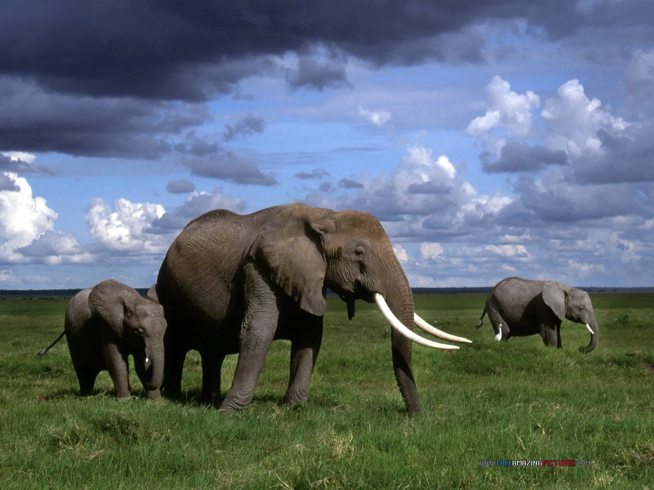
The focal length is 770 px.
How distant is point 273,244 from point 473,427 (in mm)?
3480

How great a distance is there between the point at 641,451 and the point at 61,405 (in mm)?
7156

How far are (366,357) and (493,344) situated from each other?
3410 mm

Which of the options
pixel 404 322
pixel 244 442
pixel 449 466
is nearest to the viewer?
pixel 449 466

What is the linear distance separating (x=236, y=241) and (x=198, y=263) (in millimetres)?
709

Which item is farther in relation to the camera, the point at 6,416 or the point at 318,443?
the point at 6,416

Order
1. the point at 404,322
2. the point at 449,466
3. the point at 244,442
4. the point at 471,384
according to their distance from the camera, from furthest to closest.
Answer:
the point at 471,384 → the point at 404,322 → the point at 244,442 → the point at 449,466

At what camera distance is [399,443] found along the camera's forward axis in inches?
296

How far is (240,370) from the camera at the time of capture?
10.2 meters

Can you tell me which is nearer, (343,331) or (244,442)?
(244,442)

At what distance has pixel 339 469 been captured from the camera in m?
6.53

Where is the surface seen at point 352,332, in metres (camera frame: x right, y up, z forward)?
(1.10, -3.86, 33.62)

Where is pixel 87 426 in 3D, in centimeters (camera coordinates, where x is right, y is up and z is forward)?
(-258, -195, 826)

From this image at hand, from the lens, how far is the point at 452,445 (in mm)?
7598

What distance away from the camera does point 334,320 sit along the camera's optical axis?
43.1m

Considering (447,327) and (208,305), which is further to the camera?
(447,327)

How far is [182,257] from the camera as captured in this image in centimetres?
1158

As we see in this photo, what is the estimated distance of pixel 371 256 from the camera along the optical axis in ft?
32.8

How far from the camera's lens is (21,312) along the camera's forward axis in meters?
67.4

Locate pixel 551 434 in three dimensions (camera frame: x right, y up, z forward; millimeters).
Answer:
(2483, -2098, 8500)

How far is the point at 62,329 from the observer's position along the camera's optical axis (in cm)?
3700

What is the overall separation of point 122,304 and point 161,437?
4546 mm

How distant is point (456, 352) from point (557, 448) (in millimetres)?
10139
